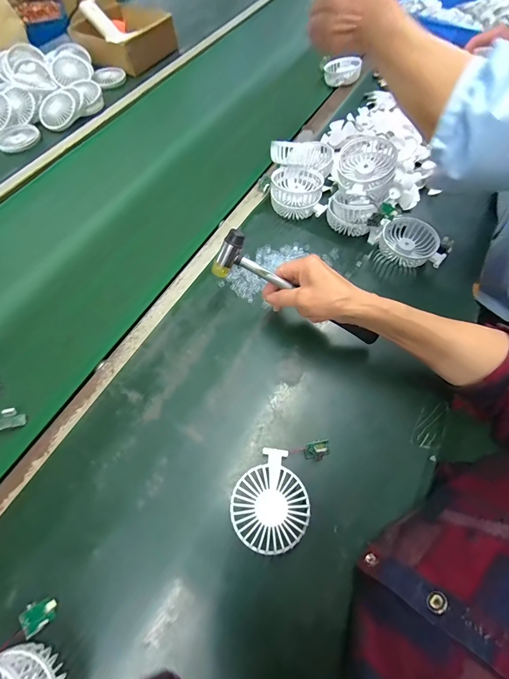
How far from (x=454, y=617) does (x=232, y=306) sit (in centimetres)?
39.5

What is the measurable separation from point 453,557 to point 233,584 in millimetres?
215

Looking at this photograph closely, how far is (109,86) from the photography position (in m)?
0.76

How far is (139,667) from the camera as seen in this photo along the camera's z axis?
290 mm

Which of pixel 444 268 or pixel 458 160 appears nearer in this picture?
pixel 458 160

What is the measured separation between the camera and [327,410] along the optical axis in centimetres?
40.1

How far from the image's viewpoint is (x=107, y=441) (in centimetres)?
38.0

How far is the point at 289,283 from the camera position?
397mm

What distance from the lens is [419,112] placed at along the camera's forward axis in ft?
1.27

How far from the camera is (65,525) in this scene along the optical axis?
13.27 inches

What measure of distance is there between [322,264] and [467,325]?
178 millimetres

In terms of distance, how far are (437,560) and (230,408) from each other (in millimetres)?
254

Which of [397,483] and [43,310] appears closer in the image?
[397,483]

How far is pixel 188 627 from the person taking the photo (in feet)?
0.99

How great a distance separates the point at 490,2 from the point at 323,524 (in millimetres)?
1350

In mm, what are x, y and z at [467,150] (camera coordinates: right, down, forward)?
(240, -212, 344)

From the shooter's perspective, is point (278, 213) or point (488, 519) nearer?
point (488, 519)

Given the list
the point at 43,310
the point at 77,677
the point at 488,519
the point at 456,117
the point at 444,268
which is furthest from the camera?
the point at 43,310

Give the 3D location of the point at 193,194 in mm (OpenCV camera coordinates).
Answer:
(-147, -349, 736)

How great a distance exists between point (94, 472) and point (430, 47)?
63.1 centimetres

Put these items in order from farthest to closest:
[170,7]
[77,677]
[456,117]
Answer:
[170,7], [456,117], [77,677]

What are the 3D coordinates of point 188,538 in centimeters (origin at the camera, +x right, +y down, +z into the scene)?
(-7.4, 22.1, 34.0)

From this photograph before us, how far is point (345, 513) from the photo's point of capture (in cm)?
35.4
